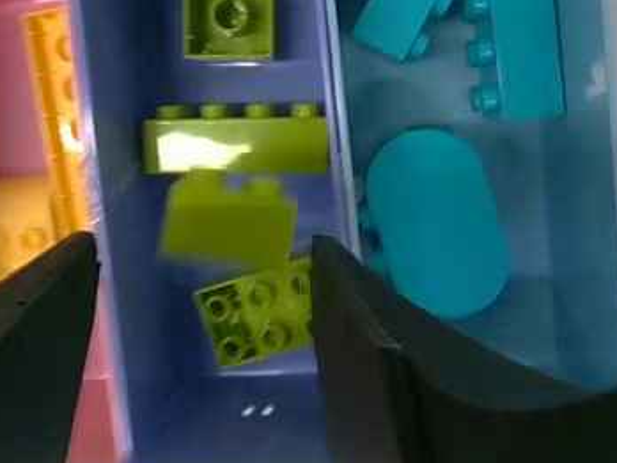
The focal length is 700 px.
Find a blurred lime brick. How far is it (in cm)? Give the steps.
Position in the image: (222, 217)
Edges: (164, 211), (292, 231)
Apparent size = sqrt((292 - 164)^2 + (231 - 211)^2) = 130 px
Physical size: about 3.5 cm
Distance = focal length * physical size / apparent size = 700 * 3.5 / 130 = 18.8 cm
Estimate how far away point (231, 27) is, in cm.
25.0
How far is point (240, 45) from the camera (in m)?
0.251
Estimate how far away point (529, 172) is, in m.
0.251
